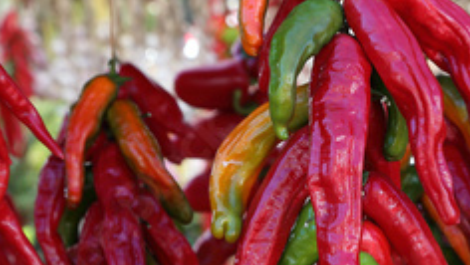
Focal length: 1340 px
1. Estimate how far from the lens the curved chili pepper at (337, 152) is.
approximately 750mm
2. Estimate how far from the lens the orange chili pepper at (86, 130) is.
approximately 1038mm
3. Estimate how far from the lens the spot at pixel (301, 38) is.
approximately 760mm
4. Estimate how far from the lens the spot at pixel (293, 256) is.
approximately 827mm
5. Estimate how far from the lens the spot at pixel (375, 184) is.
approximately 793mm
6. Estimate how far from the lens the spot at pixel (148, 194) is.
approximately 1075mm
7. What's the straight distance from the curved chili pepper at (337, 152) over to the orange chili pepper at (86, 130)?
approximately 358mm
